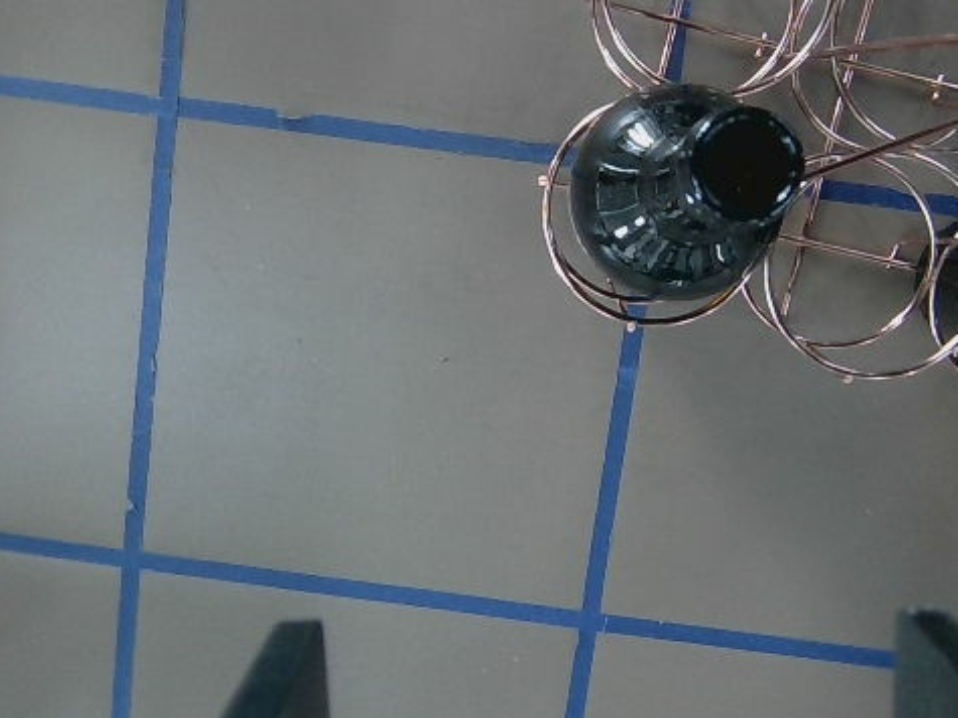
Teleop check — nudging the hand 0.024 m forward, would it still be short of the bottle at (684, 174)?
Yes

Shift needed to aim at the bottle at (684, 174), excluding any forward motion? [m] Reply in plain English.
Jog 0.022 m to the right and 0.080 m up.

